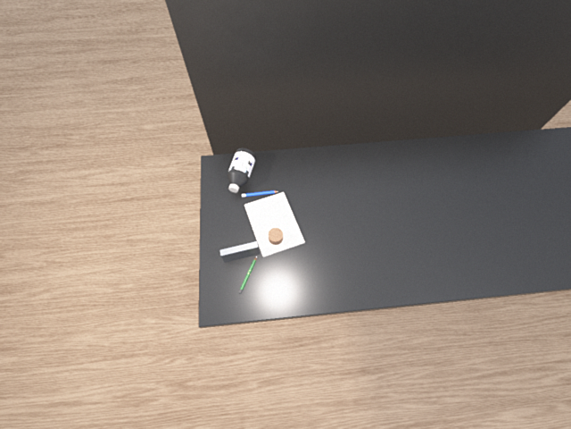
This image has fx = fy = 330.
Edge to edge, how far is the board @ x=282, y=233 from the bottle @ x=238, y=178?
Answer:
4.7 centimeters
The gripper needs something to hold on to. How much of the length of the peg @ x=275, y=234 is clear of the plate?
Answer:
3.0 centimeters
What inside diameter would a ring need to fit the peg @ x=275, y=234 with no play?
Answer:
4.6 centimeters
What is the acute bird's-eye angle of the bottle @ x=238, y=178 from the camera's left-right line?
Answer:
76°
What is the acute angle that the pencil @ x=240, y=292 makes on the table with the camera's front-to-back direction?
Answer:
21°
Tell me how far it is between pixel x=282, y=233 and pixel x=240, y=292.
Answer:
20.9 centimeters
